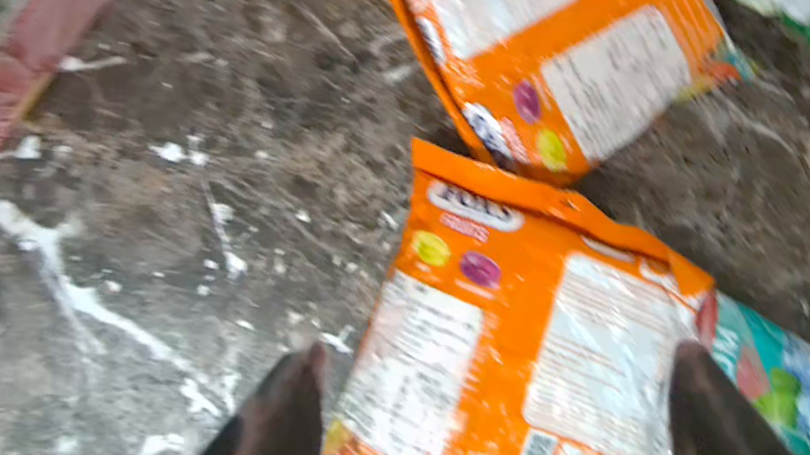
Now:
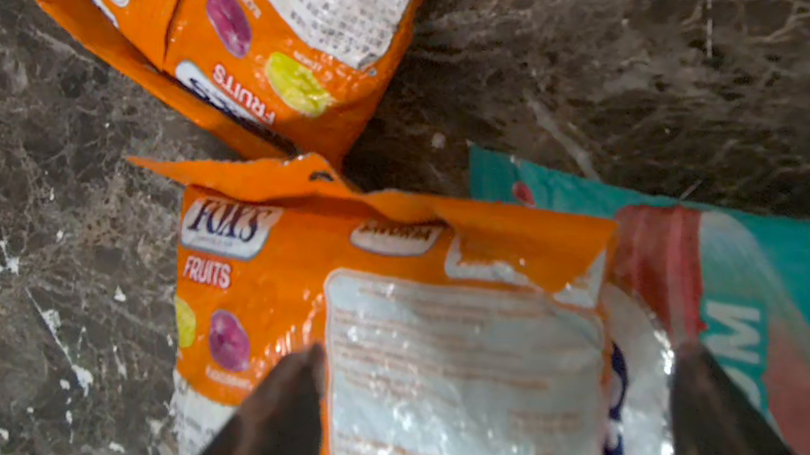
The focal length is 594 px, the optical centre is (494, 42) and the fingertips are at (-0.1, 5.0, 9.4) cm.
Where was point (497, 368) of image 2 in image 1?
[652, 322]
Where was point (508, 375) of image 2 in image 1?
[656, 326]
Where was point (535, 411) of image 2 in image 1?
[664, 345]
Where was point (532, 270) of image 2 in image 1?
[678, 285]
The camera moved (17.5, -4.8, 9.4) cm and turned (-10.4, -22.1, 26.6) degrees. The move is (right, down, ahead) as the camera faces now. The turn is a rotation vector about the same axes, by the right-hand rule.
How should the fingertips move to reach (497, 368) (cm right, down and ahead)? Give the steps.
Match in image 1: (652, 322)
Lens distortion: small
Corrected for the turn = (652, 322) rotated by (10.4, 22.1, -26.6) degrees = (1028, 79)
Parallax in x = 1028 − 497 = 531 px
Pixels from centre = 1028 − 494 = 534 px
Depth = (focal length × move right − pixels from centre × move ahead) ÷ parallax = (594 × 17.5 − 534 × 9.4) ÷ 531 = (10395 − 5019.6) ÷ 531 = 5375.4 ÷ 531 = 10.1 cm
Right of the camera ≈ 0.1 cm
Down from the camera ≈ 5.2 cm
Offset = (right, down, depth) − fingertips = (0.1, 5.2, 10.1) − (-0.1, 5.0, 9.4) = (0.2, 0.2, 0.7) cm
If I closed now, would that point be between the fingertips? maybe
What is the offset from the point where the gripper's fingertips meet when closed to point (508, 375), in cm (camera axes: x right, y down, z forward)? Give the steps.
Match in image 1: (656, 326)
Lens distortion: small
Corrected for the turn = (656, 326) rotated by (10.4, 22.1, -26.6) degrees = (1036, 81)
Parallax in x = 1036 − 508 = 528 px
Pixels from centre = 1036 − 494 = 542 px
Depth = (focal length × move right − pixels from centre × move ahead) ÷ parallax = (594 × 17.5 − 542 × 9.4) ÷ 528 = (10395 − 5094.8) ÷ 528 = 5300.2 ÷ 528 = 10.0 cm
Right of the camera ≈ 0.2 cm
Down from the camera ≈ 5.2 cm
Offset = (right, down, depth) − fingertips = (0.2, 5.2, 10.0) − (-0.1, 5.0, 9.4) = (0.3, 0.2, 0.6) cm
If I closed now, would that point be between the fingertips? yes
